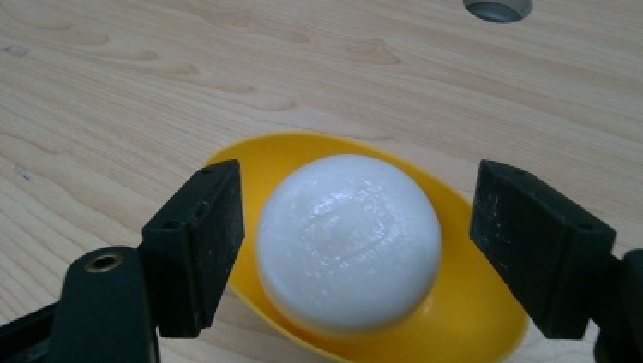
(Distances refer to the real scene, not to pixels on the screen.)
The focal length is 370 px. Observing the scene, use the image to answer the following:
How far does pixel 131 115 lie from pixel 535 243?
9.60 inches

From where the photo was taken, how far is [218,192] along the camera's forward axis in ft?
0.28

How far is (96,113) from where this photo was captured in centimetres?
24.7

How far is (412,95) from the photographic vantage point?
235 mm

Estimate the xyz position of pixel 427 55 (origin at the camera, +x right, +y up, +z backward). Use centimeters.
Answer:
(7.3, 8.6, -25.1)

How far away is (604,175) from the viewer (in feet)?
0.65

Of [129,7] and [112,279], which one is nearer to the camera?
[112,279]

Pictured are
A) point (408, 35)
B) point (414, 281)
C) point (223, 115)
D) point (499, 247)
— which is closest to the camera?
point (499, 247)

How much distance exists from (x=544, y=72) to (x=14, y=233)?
0.33m

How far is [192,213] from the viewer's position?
0.240ft

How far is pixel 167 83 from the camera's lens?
0.26 m

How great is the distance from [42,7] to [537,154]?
396mm

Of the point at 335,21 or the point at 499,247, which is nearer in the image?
the point at 499,247

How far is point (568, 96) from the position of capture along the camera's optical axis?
225 mm

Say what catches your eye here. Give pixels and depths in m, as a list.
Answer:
- white ball (350, 240): 0.124 m

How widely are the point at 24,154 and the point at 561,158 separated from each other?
32.1 cm

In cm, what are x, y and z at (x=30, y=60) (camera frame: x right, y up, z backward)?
(-21.9, 9.1, -28.0)

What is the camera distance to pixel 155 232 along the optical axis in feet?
0.22
